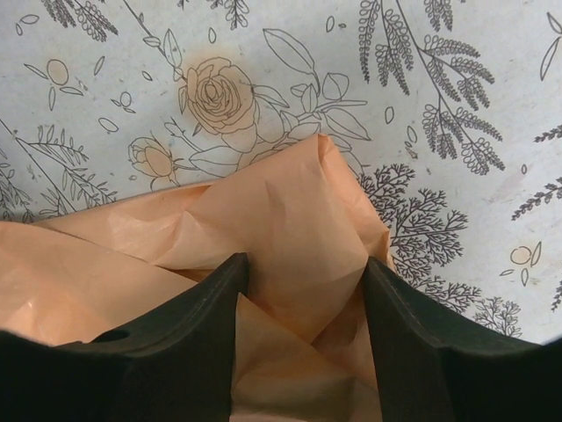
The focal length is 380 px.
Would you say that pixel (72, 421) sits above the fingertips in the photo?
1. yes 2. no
2. no

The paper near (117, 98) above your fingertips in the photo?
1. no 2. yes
2. yes

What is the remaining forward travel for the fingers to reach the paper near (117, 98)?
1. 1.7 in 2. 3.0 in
1. 1.7 in

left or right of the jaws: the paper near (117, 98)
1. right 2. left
2. left

